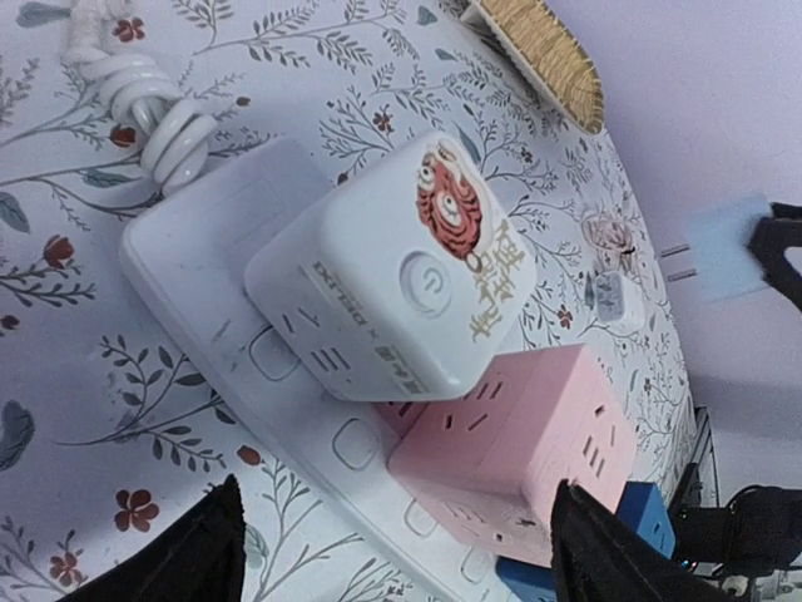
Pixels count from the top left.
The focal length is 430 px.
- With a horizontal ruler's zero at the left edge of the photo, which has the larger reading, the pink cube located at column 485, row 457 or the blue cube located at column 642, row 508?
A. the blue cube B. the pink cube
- A
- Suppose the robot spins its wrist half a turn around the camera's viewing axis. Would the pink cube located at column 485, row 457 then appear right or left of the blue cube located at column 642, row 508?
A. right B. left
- A
